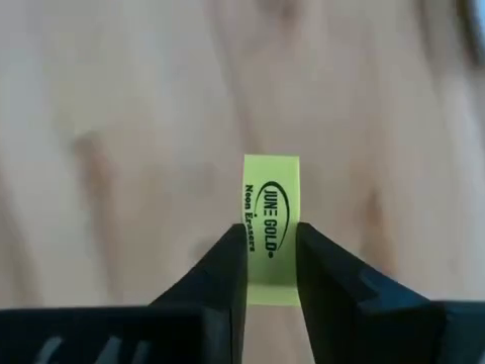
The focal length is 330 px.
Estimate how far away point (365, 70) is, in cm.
13.2
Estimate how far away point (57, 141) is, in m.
0.154
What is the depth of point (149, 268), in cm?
15.2
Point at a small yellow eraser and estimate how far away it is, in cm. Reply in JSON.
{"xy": [271, 171], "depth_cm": 10.5}
